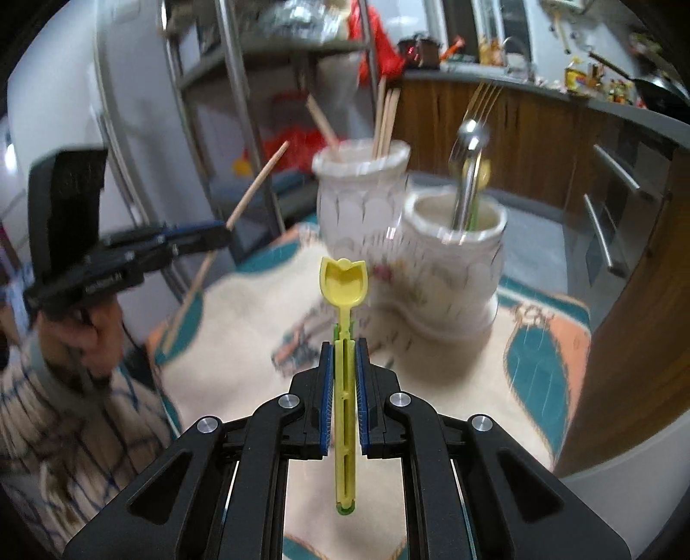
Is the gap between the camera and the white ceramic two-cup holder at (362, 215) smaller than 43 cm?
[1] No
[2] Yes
[2] Yes
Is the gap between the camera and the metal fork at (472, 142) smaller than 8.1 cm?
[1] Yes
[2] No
[2] No
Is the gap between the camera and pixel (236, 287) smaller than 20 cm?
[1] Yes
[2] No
[2] No
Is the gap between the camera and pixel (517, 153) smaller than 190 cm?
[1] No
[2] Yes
[2] Yes
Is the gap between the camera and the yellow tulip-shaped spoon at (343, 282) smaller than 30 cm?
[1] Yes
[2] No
[1] Yes
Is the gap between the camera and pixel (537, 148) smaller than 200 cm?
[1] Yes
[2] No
[1] Yes
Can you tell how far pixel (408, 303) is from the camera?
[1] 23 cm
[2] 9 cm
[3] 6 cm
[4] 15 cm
[1] 23 cm
